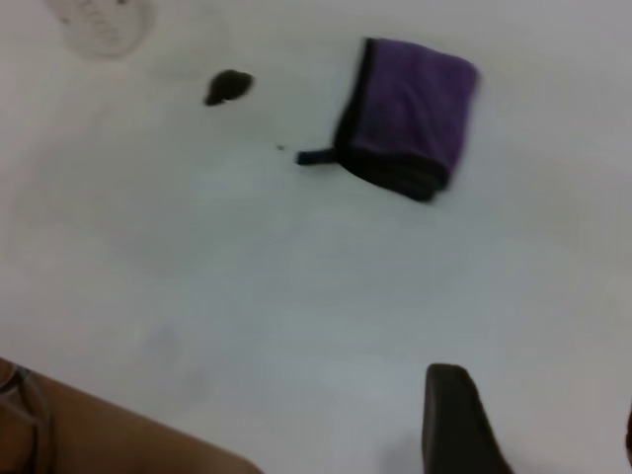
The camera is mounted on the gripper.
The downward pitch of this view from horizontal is 71 deg.
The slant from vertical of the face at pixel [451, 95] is 72 deg.
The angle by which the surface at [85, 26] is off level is 82 deg.
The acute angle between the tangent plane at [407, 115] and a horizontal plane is 6 deg.
